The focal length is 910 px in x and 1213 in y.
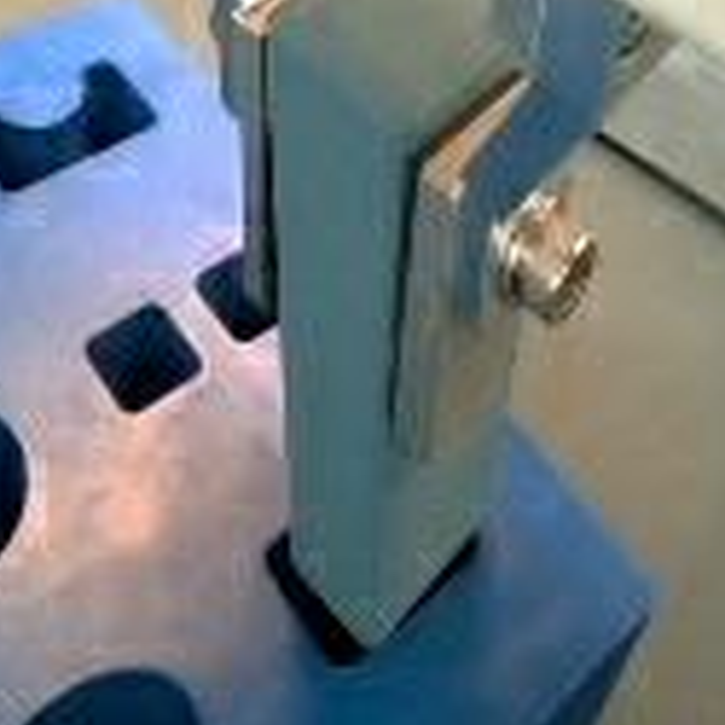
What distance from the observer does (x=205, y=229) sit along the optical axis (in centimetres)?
25.3

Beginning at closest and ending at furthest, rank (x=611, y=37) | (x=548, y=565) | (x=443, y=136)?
(x=611, y=37) < (x=443, y=136) < (x=548, y=565)

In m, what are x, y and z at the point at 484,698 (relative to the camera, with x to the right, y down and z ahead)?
(0.025, 0.052, 0.185)

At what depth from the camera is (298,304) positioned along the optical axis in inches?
5.95

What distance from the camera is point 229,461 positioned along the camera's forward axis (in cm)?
21.1

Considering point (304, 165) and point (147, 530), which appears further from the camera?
point (147, 530)

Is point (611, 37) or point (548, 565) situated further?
point (548, 565)

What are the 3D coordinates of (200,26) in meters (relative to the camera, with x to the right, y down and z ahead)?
(-0.070, -0.107, 0.400)

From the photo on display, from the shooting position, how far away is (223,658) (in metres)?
0.183

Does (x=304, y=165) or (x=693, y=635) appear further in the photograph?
(x=693, y=635)

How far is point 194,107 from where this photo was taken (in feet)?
0.927

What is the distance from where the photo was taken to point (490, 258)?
0.124m

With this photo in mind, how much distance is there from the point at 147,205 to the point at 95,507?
8.0cm

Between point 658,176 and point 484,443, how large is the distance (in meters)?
0.228

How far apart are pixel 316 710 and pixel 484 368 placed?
0.213ft

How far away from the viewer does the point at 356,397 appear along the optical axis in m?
0.151

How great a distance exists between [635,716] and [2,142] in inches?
8.68

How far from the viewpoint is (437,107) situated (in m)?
0.120

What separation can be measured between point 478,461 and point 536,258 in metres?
0.065

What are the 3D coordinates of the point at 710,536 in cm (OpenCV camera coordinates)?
(10.6, 4.0, 28.0)

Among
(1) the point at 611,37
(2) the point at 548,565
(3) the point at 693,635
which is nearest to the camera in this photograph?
(1) the point at 611,37

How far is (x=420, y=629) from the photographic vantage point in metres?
0.192

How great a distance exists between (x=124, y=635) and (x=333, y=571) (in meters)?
0.045
